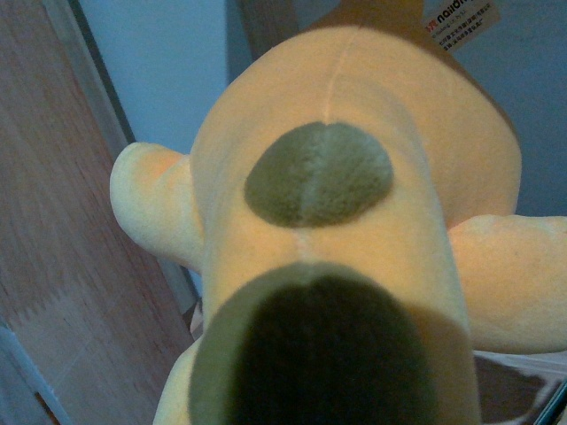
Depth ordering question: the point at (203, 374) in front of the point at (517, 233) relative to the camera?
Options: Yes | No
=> Yes
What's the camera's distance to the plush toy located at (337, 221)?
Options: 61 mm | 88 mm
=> 61 mm
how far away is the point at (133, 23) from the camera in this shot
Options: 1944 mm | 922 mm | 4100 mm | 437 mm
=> 437 mm
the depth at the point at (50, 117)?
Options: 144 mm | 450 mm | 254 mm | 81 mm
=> 144 mm
